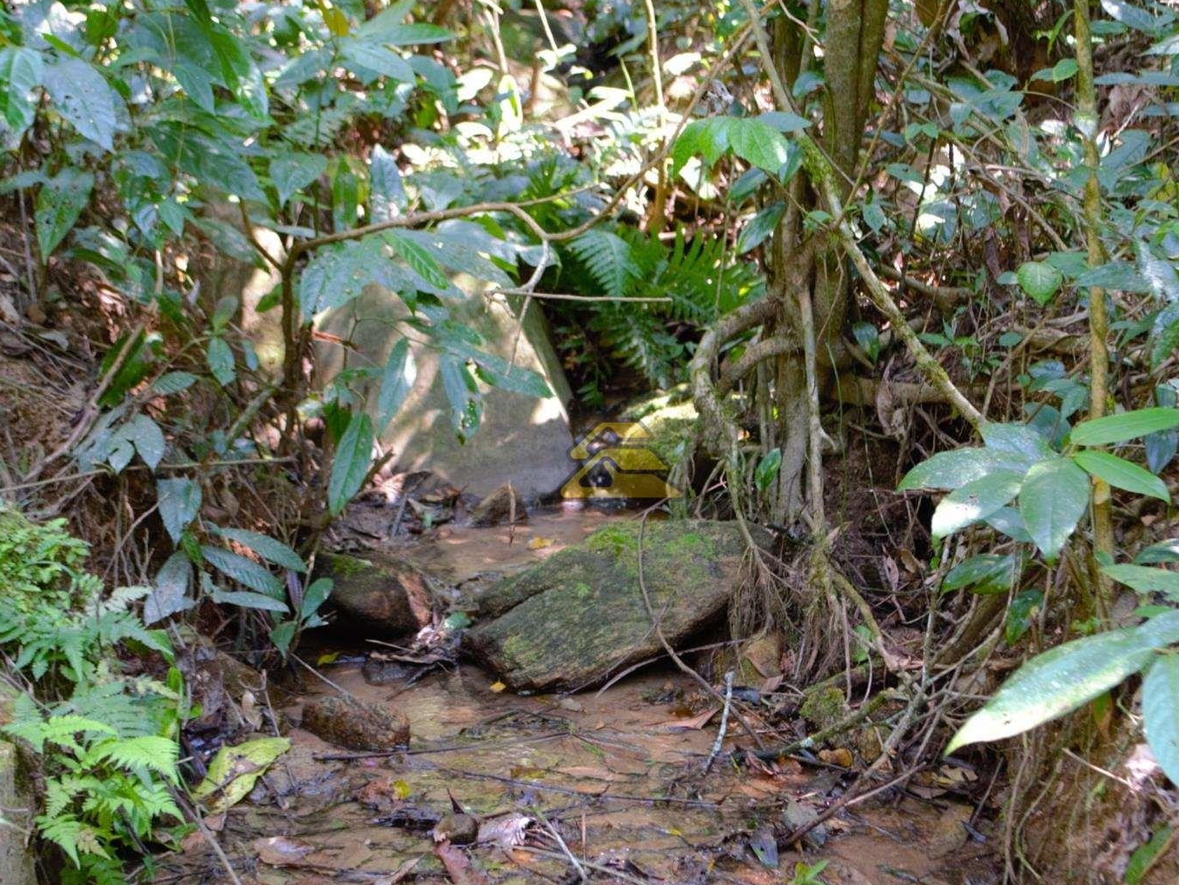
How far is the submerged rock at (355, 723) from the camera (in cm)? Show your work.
Edges: (301, 709), (410, 738)
Physical size ≈ 34.0 cm
Apparent size = √((410 − 301)² + (738 − 709)²) = 113 px
Focal length ≈ 1020 px
Distance = focal length × physical size ÷ apparent size = 1020 × 34.0 ÷ 113 = 306.9 cm
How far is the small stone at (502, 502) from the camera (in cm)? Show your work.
Edges: (470, 514), (527, 514)
Physical size ≈ 31.2 cm
Apparent size = 527 − 470 = 57 px
Distance = focal length × physical size ÷ apparent size = 1020 × 31.2 ÷ 57 = 558.3 cm
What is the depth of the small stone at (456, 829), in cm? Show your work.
Edges: (433, 829), (479, 829)
Physical size ≈ 11.4 cm
Apparent size = 479 − 433 = 46 px
Distance = focal length × physical size ÷ apparent size = 1020 × 11.4 ÷ 46 = 252.8 cm
